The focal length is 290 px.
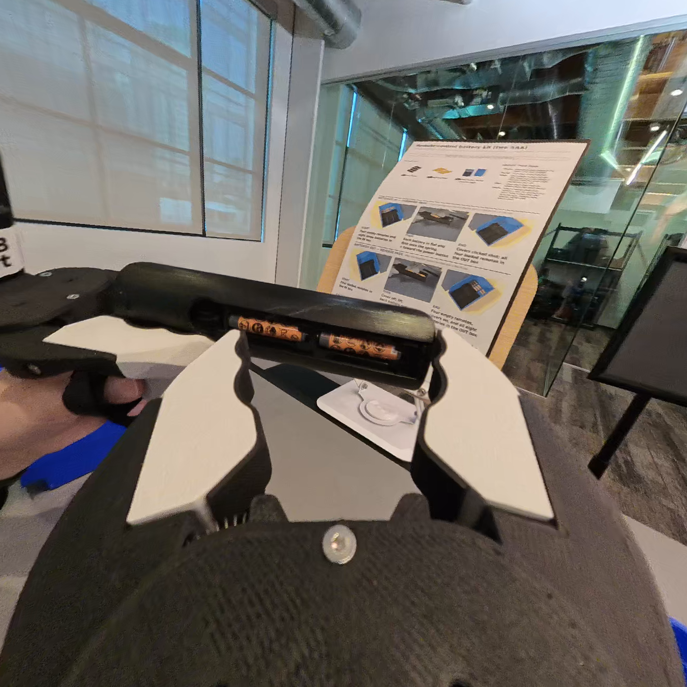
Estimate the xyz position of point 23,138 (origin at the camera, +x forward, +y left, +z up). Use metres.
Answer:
(1.865, 2.068, 1.325)

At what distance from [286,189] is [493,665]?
12.600ft

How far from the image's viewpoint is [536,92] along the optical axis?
3.210 metres

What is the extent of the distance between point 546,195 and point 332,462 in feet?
1.617

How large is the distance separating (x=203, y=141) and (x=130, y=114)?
57.3 centimetres

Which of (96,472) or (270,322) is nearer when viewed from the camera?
(96,472)

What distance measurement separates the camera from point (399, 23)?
2.415 meters

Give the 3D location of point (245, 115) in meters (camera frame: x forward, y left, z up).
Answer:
(2.883, 0.975, 2.278)

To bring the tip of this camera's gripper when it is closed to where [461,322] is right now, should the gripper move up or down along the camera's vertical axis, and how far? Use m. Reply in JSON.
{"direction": "up", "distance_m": 0.024}

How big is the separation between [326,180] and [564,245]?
429.7 cm

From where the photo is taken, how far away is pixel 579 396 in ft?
8.406

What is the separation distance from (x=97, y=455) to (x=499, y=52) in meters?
3.214

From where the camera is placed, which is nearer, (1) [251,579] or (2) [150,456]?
(1) [251,579]

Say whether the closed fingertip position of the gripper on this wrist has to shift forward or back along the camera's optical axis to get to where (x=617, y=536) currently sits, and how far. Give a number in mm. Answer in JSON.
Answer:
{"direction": "back", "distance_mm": 91}

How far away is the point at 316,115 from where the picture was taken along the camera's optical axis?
293.8 centimetres

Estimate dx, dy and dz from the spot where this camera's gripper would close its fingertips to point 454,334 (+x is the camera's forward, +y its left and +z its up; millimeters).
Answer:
(-26, -47, -3)

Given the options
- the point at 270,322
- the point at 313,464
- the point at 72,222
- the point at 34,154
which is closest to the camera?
the point at 270,322

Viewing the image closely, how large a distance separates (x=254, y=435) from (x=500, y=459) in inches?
2.40

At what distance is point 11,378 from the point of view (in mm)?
169

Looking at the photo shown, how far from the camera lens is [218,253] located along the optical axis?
3.070m

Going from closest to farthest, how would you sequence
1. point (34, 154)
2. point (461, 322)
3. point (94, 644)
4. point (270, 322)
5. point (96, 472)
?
1. point (94, 644)
2. point (96, 472)
3. point (270, 322)
4. point (461, 322)
5. point (34, 154)

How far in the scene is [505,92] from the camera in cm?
331.7

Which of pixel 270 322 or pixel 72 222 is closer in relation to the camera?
pixel 270 322

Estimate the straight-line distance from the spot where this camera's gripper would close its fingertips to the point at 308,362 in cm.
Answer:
2.6

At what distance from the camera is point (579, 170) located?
475.9 centimetres

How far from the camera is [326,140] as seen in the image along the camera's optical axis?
10.719 feet

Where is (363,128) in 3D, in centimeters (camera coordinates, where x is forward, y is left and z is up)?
(416.9, -28.2, 310.8)
